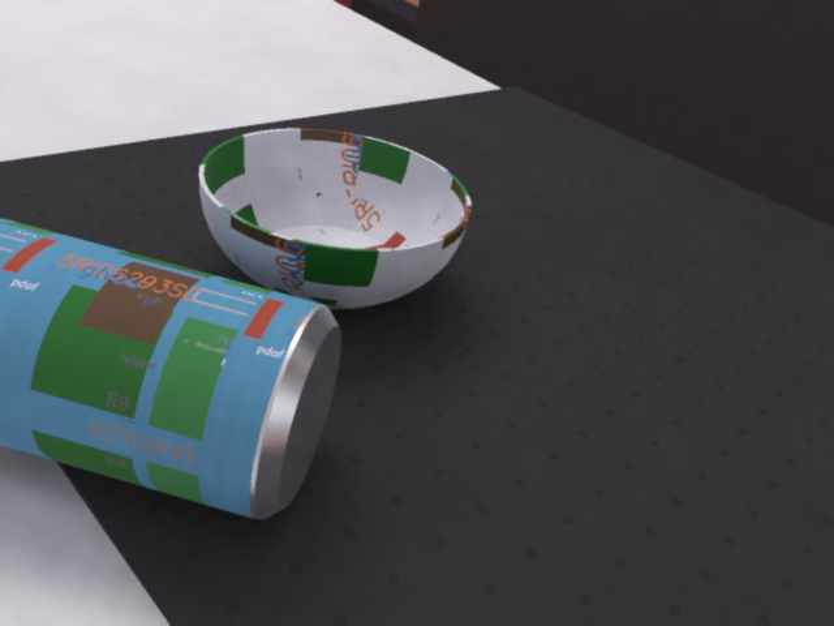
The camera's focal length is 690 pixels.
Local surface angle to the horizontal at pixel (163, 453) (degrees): 82
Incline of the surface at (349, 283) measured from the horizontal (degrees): 74
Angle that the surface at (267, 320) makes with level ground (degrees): 5
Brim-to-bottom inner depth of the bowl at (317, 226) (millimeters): 34
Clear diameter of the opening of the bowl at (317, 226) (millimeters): 93
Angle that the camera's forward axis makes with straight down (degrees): 56
